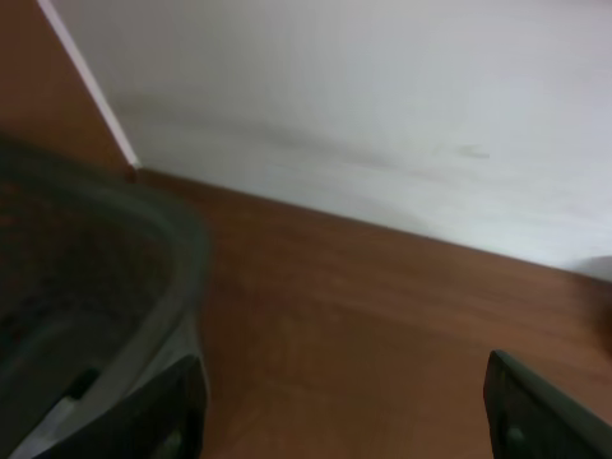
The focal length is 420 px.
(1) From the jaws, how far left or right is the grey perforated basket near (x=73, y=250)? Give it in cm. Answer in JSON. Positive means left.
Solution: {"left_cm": 25.7}
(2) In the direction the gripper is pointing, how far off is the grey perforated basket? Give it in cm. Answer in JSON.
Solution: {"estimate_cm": 26.4}
